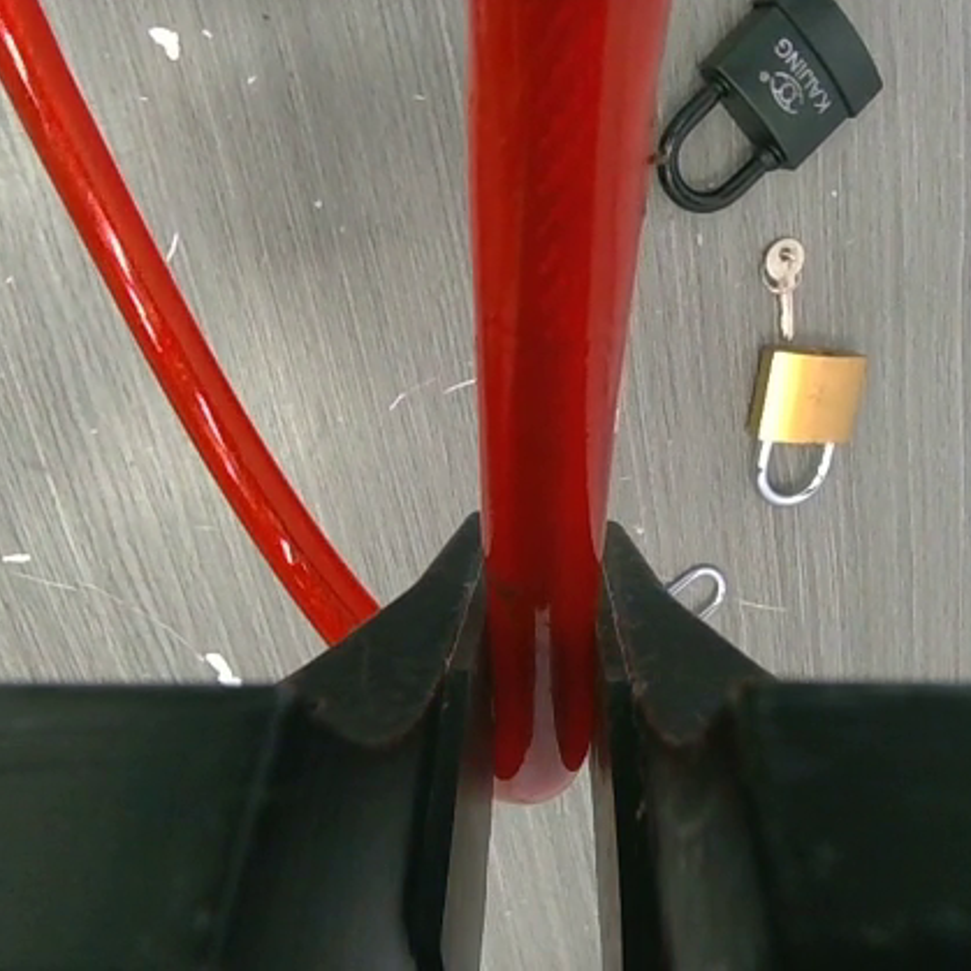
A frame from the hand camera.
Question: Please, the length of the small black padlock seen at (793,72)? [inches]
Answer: about 3.5 in

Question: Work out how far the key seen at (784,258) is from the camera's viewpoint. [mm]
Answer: about 381 mm

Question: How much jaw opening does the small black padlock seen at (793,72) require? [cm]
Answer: about 5.3 cm

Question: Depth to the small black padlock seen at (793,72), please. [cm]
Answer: about 33.1 cm

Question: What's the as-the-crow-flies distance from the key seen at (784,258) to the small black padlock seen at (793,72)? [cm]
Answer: about 7.8 cm

